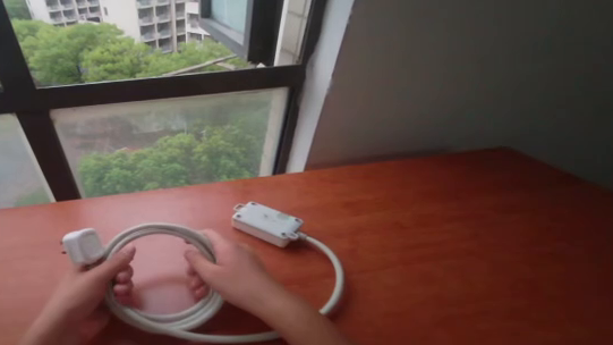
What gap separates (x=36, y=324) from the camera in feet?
0.849

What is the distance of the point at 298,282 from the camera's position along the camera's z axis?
0.456m

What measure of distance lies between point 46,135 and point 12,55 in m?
0.207

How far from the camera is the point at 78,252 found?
1.042 ft

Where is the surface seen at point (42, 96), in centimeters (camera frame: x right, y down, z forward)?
(-43.1, -17.5, 50.1)

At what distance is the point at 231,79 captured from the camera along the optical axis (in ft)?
2.197

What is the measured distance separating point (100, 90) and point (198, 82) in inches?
7.14

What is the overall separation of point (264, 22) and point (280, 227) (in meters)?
0.489

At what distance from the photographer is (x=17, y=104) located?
488mm

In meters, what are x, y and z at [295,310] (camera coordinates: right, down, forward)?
(-0.011, 0.162, 0.343)

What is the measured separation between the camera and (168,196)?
1.910 ft

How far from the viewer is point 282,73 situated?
720 millimetres

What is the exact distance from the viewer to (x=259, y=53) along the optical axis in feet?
2.363

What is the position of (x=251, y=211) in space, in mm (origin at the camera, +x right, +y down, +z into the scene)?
(-75, 74, 521)

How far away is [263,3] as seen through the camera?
64.6cm
